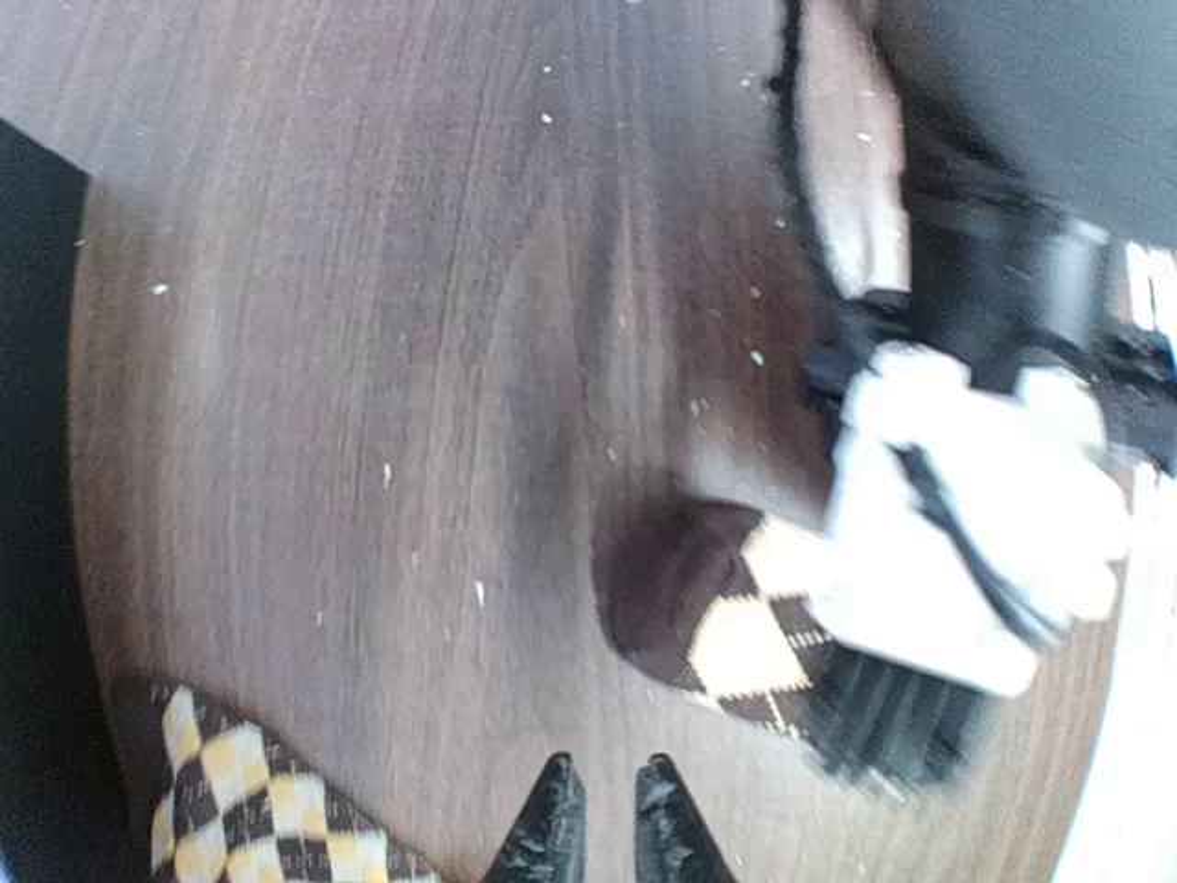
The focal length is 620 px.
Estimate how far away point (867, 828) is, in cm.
20.5
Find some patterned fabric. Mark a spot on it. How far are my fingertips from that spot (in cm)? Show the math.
Where the fingertips would meet: pixel (611, 781), depth ≈ 9.3 cm
Patterned fabric: pixel (705, 611), depth ≈ 19.6 cm
Forward = object depth − fingertip depth = 19.6 − 9.3 = 10.3 cm
Right of the fingertips ≈ 3.2 cm
Down from the fingertips ≈ -0.4 cm
Straight-line distance = √(forward² + right² + down²) = √(10.3² + 3.2² + (-0.4)²) = 10.8 cm
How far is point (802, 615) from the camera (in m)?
0.198
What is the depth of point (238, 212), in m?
0.183
